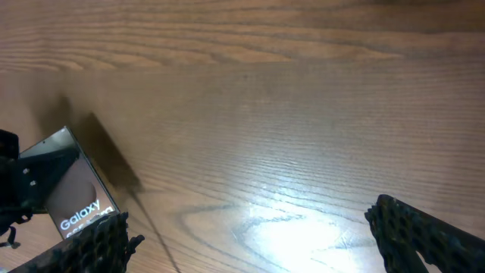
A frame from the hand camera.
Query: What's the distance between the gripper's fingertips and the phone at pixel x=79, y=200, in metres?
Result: 0.341
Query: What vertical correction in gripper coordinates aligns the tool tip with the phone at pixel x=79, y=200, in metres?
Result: down 0.155
